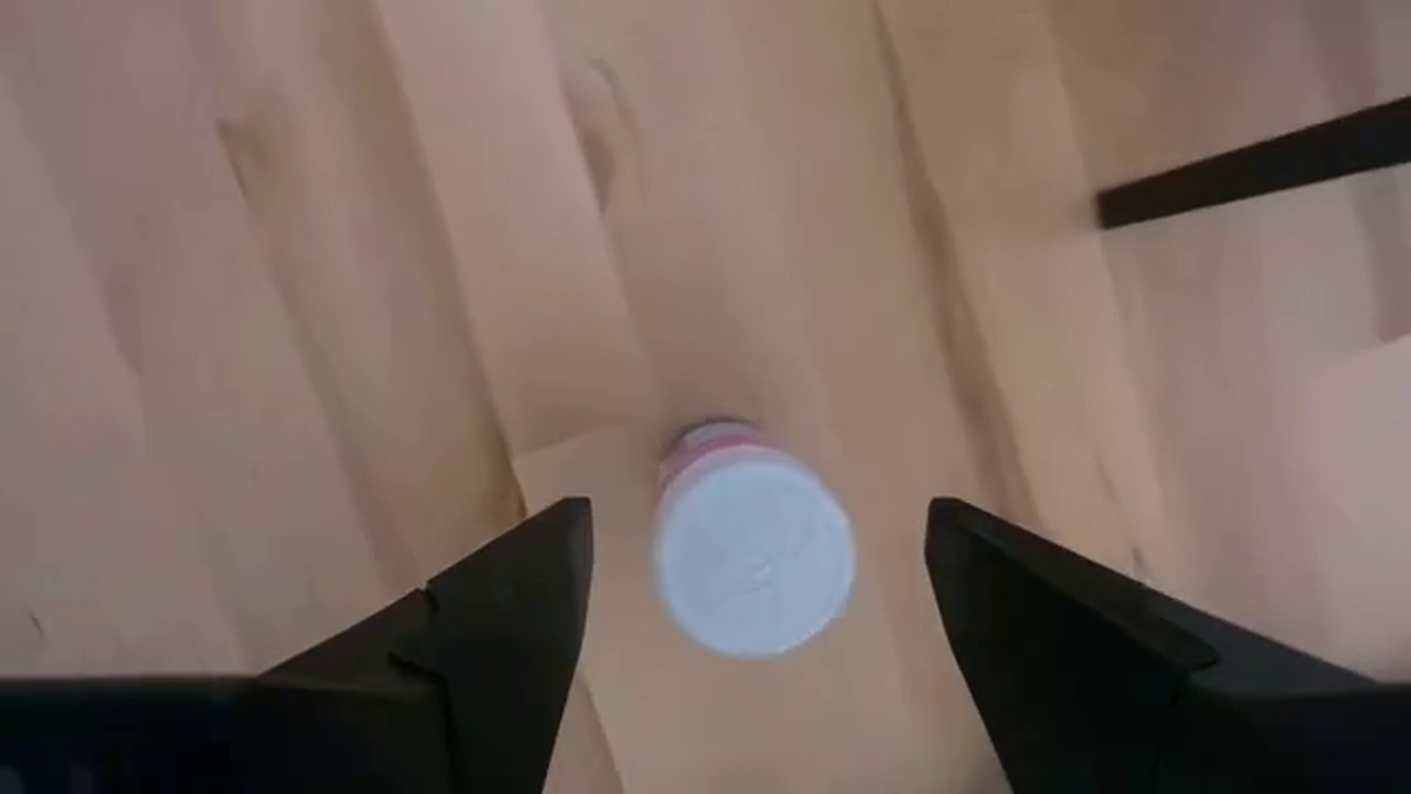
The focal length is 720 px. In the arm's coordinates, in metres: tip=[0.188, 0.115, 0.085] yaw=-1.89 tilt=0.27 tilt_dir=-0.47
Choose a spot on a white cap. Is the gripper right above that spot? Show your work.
White cap: at (757, 559)
Where the gripper would land: (750, 489)
Error right in the picture ≈ 0.002 m
Error up in the picture ≈ -0.014 m
Picture right, in the arm's axes = (cos(yaw), sin(yaw)) = (cos(-1.89), sin(-1.89)) = (-0.314, -0.949)
Picture up, in the arm's axes = (-sin(yaw), cos(yaw)) = (0.949, -0.314)
Move = error right × picture right + error up × picture up = 0.002 × (-0.314, -0.949) + (-0.014) × (0.949, -0.314) = (-0.014, 0.002) m
Goal = tip + move = (0.188, 0.115) + (-0.014, 0.002) = (0.174, 0.117) m
Distance to move = √((-0.014)² + 0.002²) = 0.014 m
Lined up (within 0.02 m)? 0.014 < 0.02, so yes
